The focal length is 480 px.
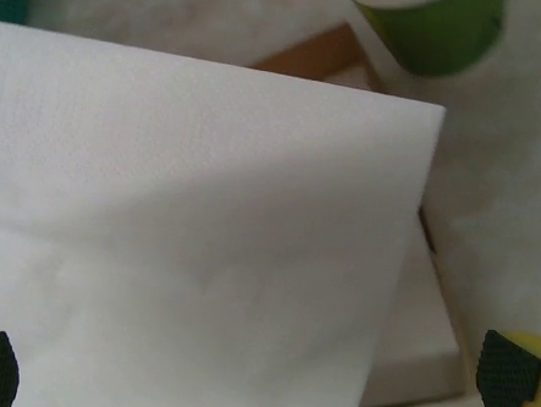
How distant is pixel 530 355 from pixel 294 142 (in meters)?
0.074

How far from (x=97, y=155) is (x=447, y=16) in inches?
7.33

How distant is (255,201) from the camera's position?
13.8 centimetres

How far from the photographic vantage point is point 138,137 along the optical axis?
0.136 metres

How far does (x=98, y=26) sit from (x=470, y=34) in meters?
0.400

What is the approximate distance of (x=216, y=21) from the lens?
41.7 centimetres

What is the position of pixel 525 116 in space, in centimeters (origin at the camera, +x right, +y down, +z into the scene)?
(14.2, -4.9, 27.1)

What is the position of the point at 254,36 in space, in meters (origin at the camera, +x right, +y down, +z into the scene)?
(-0.013, -0.138, 0.389)

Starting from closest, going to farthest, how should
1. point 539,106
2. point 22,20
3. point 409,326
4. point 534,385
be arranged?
1. point 534,385
2. point 409,326
3. point 539,106
4. point 22,20

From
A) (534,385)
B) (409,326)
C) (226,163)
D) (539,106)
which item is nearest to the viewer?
(534,385)

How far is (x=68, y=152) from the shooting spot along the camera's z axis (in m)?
0.139

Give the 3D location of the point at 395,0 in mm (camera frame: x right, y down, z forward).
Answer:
(58, -94, 219)

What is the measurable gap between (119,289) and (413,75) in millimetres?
237

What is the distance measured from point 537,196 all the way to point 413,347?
105 millimetres

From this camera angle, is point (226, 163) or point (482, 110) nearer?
point (226, 163)

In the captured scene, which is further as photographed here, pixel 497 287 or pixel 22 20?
pixel 22 20

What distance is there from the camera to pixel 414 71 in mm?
301

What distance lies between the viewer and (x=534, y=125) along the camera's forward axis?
268 mm

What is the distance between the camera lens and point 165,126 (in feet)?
0.441

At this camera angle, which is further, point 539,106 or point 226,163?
point 539,106

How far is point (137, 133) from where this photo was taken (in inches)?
5.34

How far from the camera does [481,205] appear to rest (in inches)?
10.59

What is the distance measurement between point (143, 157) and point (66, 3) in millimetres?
522
